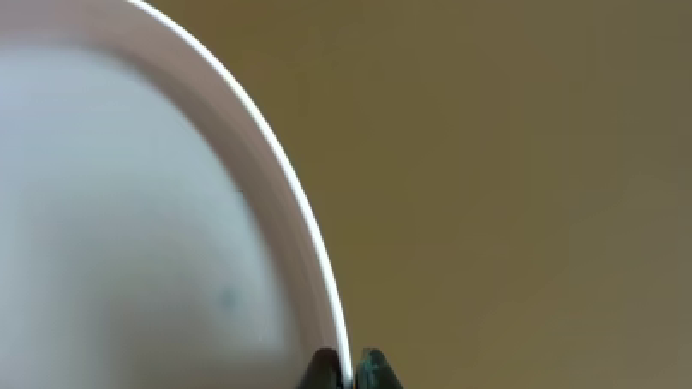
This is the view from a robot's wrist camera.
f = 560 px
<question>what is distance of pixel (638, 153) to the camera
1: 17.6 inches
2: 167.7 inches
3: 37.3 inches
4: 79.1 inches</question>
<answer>1</answer>
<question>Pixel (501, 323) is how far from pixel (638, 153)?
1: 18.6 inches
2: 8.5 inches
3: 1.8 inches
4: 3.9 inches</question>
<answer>2</answer>
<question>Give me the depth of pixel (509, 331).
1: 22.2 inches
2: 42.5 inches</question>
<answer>1</answer>
